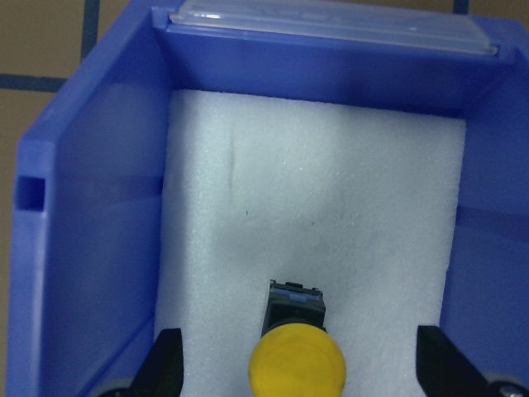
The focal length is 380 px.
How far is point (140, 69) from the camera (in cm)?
17.5
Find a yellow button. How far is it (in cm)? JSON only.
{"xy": [296, 361], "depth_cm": 14.7}
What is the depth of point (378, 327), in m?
0.226
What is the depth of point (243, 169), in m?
0.222
